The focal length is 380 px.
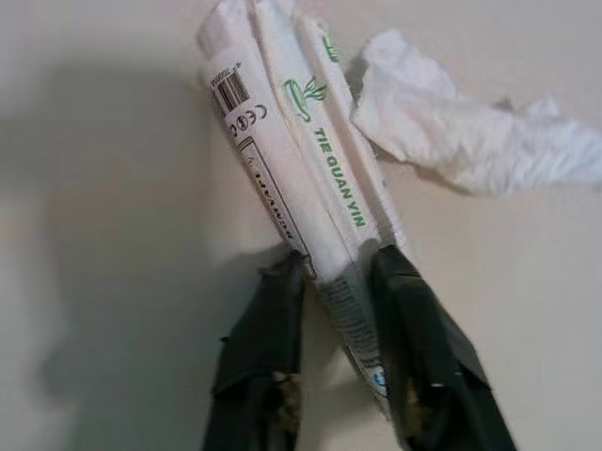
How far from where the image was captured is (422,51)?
0.113 meters

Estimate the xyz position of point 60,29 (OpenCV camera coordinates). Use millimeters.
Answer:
(-60, -47, 93)

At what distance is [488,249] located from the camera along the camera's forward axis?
115 mm

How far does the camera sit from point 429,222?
0.346ft

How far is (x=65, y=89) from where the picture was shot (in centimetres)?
9.4

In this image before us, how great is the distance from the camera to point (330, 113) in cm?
9.9

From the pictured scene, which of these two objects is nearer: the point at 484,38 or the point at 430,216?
the point at 430,216

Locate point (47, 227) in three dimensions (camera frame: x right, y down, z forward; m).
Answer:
(-0.062, 0.002, 0.092)

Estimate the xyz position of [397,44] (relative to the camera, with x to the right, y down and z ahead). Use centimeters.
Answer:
(2.9, -5.2, 11.1)

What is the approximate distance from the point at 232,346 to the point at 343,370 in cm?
4.4

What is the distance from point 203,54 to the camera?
0.095m

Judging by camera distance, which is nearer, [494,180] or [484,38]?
[494,180]

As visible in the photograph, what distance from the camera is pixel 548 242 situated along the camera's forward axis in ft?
0.410

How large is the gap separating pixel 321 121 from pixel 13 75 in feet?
0.248

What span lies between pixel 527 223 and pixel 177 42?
11.8 centimetres

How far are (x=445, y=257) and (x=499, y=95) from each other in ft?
0.188

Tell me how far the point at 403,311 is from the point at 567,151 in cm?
7.5

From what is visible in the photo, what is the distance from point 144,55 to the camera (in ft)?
0.315

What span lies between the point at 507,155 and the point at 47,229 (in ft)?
0.393

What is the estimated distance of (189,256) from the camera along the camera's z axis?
97mm

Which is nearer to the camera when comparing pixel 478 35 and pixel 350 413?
pixel 350 413
